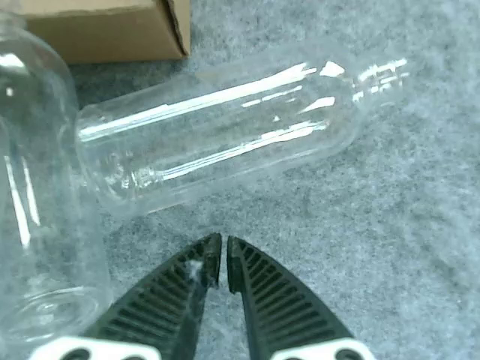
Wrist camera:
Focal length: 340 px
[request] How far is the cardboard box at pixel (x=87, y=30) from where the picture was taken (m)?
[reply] 0.12 meters
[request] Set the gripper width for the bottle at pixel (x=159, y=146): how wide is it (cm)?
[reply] 5 centimeters
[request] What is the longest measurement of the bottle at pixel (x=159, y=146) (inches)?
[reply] 6 inches
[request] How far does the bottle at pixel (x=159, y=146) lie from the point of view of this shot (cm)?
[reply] 14 centimeters
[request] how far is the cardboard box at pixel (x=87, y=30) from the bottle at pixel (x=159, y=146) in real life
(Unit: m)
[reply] 0.05 meters
